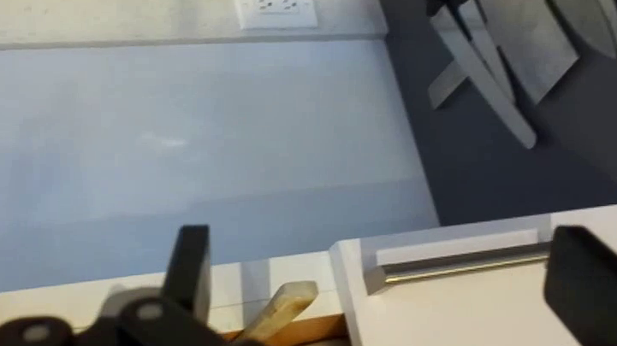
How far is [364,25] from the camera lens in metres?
1.00

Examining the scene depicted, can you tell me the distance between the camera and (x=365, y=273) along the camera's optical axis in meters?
0.47

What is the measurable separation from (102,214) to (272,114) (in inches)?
10.99

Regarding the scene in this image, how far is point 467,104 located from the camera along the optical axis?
82.1cm

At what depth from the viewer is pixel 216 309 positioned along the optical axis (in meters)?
0.46

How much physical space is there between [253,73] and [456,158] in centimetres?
30.7

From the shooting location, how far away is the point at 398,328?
47.2 cm

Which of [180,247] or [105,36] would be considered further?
[105,36]

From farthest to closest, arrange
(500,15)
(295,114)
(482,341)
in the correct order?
(295,114), (500,15), (482,341)

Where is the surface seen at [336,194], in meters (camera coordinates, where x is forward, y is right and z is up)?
(0.877, 0.038, -0.030)

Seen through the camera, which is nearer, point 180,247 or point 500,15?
point 180,247

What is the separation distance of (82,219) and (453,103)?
0.50m

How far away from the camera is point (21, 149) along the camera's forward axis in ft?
2.44

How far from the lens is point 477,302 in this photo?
19.76 inches

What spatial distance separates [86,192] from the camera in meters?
0.75

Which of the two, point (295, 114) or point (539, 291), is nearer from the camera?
point (539, 291)

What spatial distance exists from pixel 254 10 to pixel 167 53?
15.8cm

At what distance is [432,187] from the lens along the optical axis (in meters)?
0.92

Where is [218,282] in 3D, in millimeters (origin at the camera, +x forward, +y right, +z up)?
(465, -68, -82)

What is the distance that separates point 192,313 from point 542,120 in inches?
25.39

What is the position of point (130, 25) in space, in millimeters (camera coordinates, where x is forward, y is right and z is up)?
(857, -249, 206)

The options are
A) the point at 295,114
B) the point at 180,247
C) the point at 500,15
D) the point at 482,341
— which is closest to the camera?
the point at 180,247

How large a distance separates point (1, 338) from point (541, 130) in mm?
680
